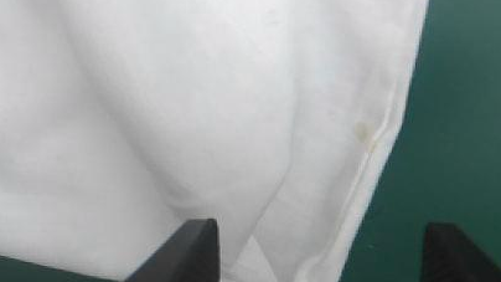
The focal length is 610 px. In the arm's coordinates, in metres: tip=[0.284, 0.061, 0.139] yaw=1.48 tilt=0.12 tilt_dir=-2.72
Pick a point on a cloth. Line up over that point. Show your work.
Cloth: at (168, 21)
Where the gripper would land: (330, 160)
Error right in the picture ≈ -0.044 m
Error up in the picture ≈ 0.041 m
Picture right, in the arm's axes = (cos(yaw), sin(yaw)) = (cos(1.48), sin(1.48)) = (0.091, 0.996)
Picture up, in the arm's axes = (-sin(yaw), cos(yaw)) = (-0.996, 0.091)
Move = error right × picture right + error up × picture up = -0.044 × (0.091, 0.996) + 0.041 × (-0.996, 0.091) = (-0.045, -0.040) m
New position = tip + move = (0.284, 0.061) + (-0.045, -0.040) = (0.239, 0.021) m
Distance to move = √((-0.045)² + (-0.040)²) = 0.060 m
Lined up before moving (within 0.02 m)? 0.060 ≥ 0.02, so no
